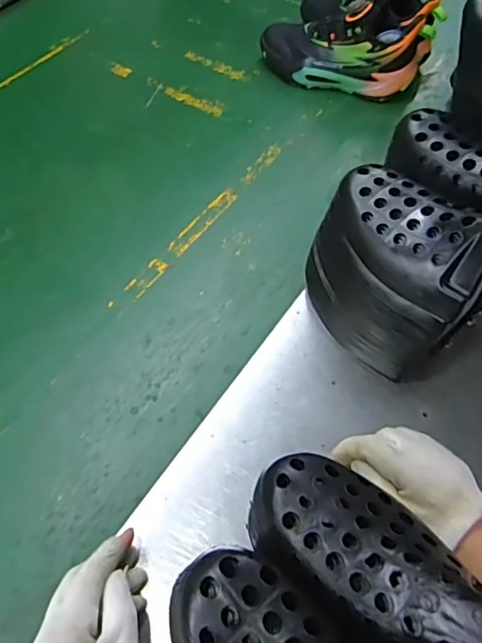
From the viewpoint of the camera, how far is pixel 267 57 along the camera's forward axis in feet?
2.715

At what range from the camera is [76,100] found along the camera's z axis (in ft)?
2.596

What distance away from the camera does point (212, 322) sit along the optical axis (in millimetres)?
591

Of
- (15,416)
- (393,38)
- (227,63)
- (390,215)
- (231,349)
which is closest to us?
(390,215)

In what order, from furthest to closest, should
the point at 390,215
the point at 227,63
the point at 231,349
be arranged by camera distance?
the point at 227,63 → the point at 231,349 → the point at 390,215

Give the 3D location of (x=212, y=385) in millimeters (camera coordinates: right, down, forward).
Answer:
(-32, 60, 548)

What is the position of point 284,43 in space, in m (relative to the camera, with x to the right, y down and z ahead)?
(0.066, -0.447, 0.807)

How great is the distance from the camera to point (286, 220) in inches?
26.60

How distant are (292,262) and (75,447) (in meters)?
0.313

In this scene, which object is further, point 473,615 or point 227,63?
point 227,63

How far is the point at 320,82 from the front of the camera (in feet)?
2.680

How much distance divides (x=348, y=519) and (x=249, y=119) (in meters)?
0.606

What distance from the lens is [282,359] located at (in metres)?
0.539

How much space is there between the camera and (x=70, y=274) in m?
0.608

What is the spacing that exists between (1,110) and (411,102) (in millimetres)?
644

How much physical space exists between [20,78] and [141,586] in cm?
77.5

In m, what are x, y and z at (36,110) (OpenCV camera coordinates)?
(-0.324, -0.336, 0.775)

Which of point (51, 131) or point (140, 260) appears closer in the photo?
point (140, 260)

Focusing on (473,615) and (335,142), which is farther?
(335,142)

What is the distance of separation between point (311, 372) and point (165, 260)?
0.733ft

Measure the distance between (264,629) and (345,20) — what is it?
0.761 metres

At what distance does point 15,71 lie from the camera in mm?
821

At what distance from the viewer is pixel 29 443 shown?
0.508 metres
